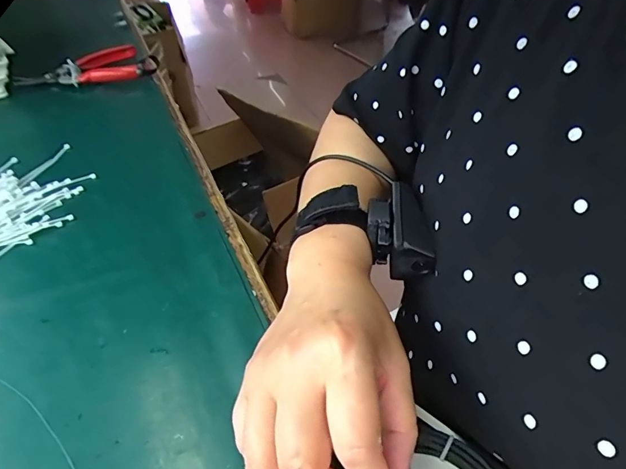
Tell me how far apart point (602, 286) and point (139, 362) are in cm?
26.6

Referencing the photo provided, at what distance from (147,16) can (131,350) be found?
62.29 inches

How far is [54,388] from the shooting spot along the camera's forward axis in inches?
10.43

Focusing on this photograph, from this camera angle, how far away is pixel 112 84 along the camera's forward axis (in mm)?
542

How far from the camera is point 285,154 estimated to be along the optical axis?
4.525 ft

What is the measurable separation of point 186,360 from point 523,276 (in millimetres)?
213

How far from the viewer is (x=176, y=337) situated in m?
0.292

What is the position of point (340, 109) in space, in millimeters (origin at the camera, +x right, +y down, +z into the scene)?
(24, -110, 366)

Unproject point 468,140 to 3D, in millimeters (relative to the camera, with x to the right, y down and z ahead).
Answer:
(89, -54, 237)

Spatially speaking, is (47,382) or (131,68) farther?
(131,68)

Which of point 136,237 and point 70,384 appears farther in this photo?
point 136,237

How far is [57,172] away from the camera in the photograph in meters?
0.409

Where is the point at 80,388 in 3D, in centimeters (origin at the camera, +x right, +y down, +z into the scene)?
(-14.9, 9.9, 26.5)

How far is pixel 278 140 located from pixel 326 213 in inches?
43.99

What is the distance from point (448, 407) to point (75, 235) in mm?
322

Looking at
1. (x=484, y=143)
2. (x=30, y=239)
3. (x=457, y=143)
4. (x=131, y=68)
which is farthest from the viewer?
(x=131, y=68)

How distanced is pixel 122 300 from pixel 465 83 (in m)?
0.280

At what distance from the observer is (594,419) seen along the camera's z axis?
0.157m

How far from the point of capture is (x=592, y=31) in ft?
0.590

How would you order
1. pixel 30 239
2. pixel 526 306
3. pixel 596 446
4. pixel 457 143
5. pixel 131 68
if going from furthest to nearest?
pixel 131 68 > pixel 30 239 > pixel 457 143 > pixel 526 306 > pixel 596 446

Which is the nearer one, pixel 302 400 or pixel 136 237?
pixel 302 400

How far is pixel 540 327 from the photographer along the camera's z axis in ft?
0.589

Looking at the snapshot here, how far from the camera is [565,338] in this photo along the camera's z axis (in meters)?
0.170
